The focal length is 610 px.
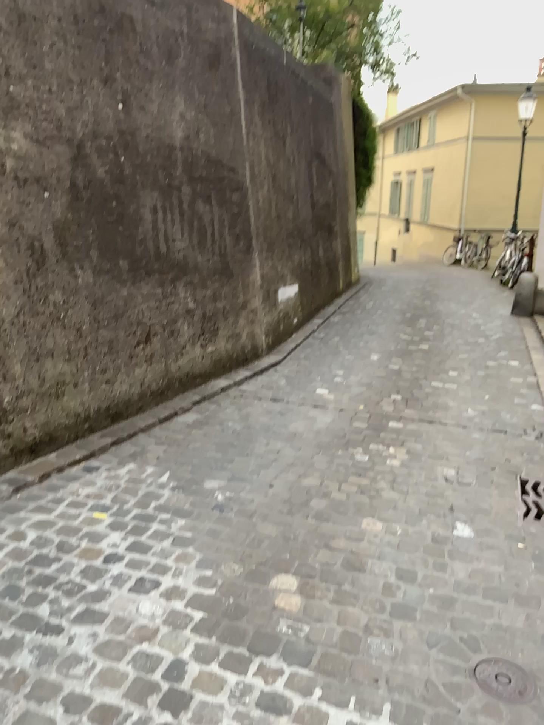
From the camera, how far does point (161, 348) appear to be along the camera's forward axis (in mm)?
3951

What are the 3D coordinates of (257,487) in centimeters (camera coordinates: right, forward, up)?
(-7, 288, -60)

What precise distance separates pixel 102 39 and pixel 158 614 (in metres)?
3.00

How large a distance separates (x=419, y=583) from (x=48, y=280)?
2214 mm

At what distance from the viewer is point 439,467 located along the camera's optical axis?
3.17 metres

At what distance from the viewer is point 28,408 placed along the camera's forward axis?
295cm

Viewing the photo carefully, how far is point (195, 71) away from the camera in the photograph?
4230 millimetres

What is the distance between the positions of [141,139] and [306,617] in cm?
292

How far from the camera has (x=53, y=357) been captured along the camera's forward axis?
309 cm

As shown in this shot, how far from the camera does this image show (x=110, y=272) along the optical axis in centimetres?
348

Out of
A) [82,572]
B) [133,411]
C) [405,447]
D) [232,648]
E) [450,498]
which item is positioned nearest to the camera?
[232,648]

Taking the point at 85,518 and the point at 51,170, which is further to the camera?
the point at 51,170

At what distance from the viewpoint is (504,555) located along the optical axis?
2.38 meters

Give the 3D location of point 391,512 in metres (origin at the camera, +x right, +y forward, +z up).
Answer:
(0.52, 2.68, -0.67)

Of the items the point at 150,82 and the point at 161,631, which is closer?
the point at 161,631

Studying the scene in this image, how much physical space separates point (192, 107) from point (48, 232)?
5.58 ft

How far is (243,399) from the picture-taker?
4180 mm

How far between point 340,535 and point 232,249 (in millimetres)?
2871

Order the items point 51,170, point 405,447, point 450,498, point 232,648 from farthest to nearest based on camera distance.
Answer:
point 405,447 → point 51,170 → point 450,498 → point 232,648

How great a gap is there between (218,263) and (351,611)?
3097 mm

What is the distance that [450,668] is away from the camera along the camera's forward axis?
5.86 ft

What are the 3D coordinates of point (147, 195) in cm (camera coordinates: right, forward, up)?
(-78, 377, 102)

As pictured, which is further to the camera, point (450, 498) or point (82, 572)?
point (450, 498)
